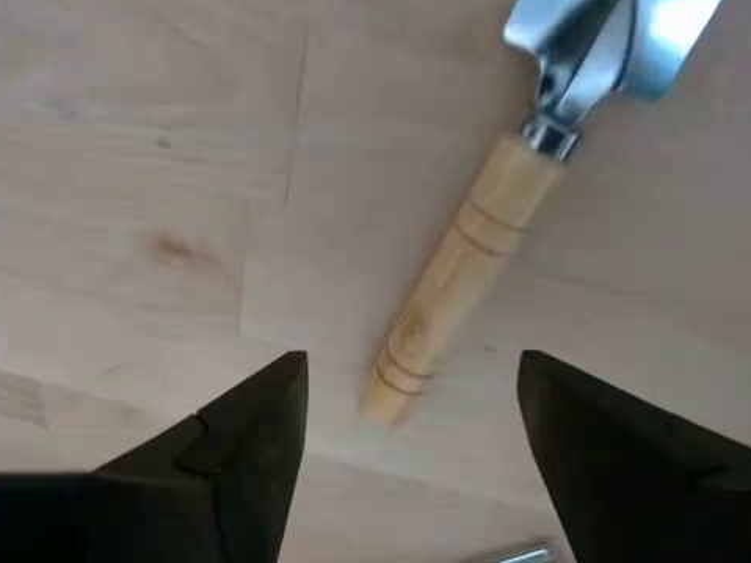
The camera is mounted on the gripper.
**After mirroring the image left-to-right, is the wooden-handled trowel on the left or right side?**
left

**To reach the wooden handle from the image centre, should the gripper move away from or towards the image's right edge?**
towards

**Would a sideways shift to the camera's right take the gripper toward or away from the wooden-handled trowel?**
toward

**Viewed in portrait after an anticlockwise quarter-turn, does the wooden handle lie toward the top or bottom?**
top

